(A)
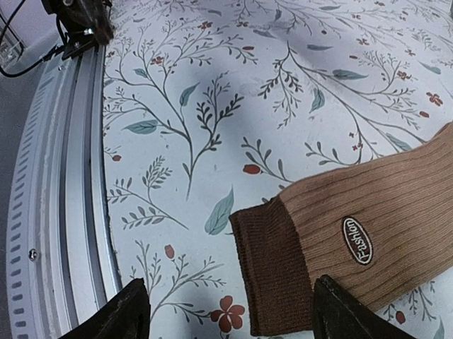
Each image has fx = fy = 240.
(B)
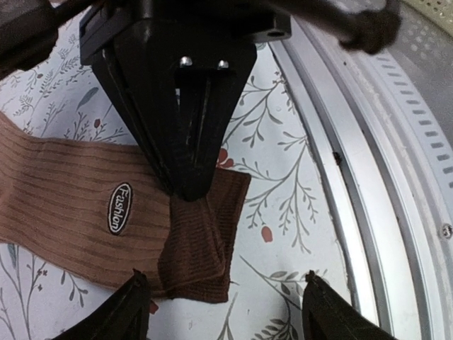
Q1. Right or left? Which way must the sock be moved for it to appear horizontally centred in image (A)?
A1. left

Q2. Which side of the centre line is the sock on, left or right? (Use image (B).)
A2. left

